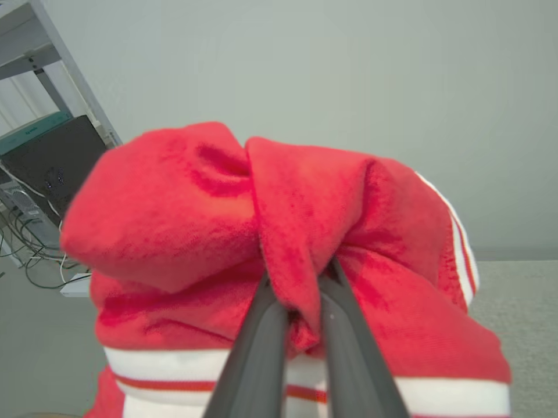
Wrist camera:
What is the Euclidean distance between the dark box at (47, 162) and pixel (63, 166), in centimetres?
6.1 centimetres

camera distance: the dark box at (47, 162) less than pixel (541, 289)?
no

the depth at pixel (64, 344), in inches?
34.7 inches

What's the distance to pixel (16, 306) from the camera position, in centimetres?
111.2 centimetres

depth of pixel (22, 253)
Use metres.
1.385 metres

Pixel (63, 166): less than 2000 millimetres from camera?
yes

